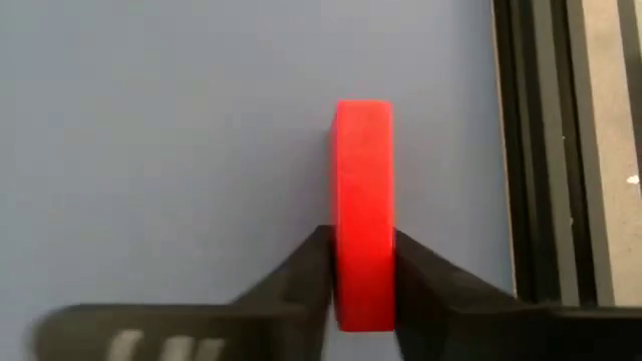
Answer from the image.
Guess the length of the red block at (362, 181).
It's about 5.8 cm long.
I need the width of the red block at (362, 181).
About 1.5 cm, judging by the image.
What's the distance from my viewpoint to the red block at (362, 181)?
I'd estimate 8.3 cm.
